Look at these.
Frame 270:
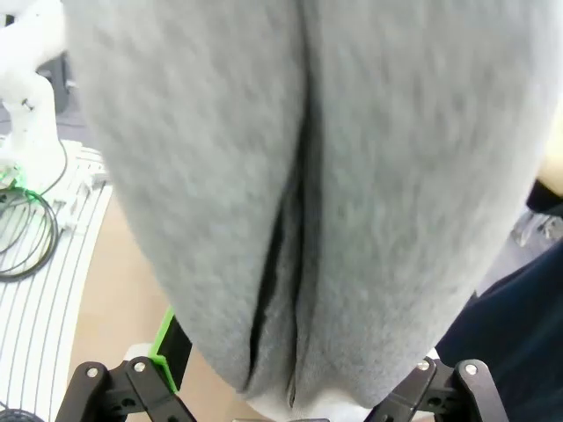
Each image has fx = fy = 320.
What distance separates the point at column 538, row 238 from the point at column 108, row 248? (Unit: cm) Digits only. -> 475.8
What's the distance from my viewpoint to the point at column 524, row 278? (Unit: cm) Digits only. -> 40.7
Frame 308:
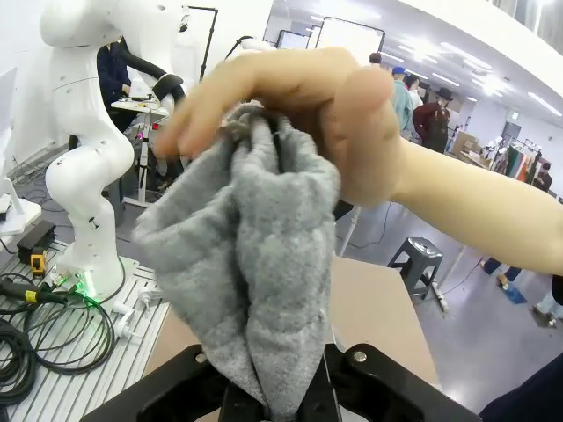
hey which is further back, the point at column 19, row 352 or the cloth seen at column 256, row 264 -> point at column 19, row 352
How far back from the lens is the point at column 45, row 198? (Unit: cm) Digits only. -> 223.3
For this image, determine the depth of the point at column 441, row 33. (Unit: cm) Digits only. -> 363.3
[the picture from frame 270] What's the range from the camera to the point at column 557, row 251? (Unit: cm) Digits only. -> 37.2
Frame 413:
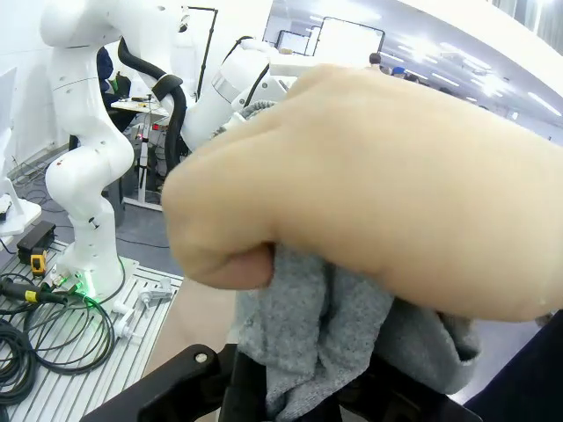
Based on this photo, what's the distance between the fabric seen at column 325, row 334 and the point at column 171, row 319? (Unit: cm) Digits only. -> 56.7
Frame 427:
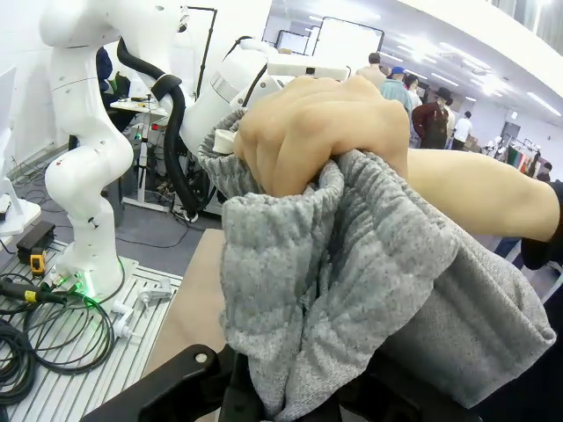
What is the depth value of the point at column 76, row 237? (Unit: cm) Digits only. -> 64.5
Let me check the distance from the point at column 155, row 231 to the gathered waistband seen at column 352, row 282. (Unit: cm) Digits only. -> 244.6
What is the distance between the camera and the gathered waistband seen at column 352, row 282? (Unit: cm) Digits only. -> 7.6
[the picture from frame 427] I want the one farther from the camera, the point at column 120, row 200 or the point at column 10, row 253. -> point at column 120, row 200
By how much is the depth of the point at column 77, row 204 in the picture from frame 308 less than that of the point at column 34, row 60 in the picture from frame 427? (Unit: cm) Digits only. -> 147.0
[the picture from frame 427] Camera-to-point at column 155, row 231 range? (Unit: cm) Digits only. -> 231.3
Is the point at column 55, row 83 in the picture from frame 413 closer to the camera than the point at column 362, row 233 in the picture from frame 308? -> yes
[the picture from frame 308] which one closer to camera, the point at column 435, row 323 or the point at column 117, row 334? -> point at column 117, row 334
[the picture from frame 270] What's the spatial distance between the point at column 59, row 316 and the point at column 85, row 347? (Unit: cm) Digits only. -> 18.9
